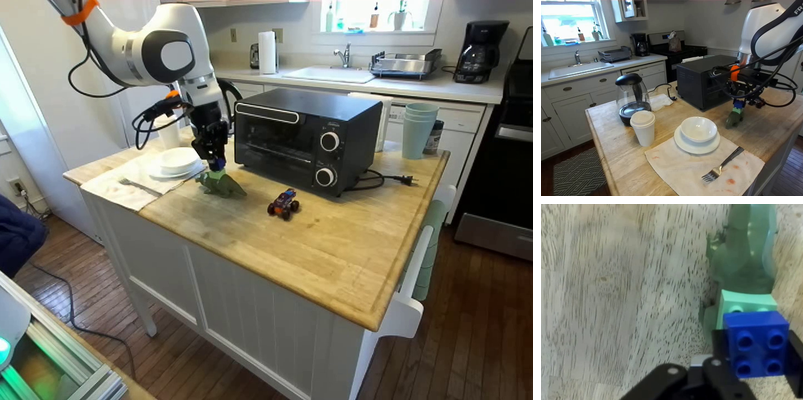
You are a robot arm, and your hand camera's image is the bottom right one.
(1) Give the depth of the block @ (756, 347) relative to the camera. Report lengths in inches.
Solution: 5.7in.
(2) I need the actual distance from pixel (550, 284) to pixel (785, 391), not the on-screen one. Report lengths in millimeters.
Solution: 235mm.
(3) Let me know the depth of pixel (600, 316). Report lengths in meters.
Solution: 0.248m.
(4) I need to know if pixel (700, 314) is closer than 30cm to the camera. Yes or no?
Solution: Yes.
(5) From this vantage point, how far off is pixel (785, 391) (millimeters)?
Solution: 280mm.
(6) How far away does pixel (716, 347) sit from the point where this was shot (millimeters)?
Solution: 141mm.
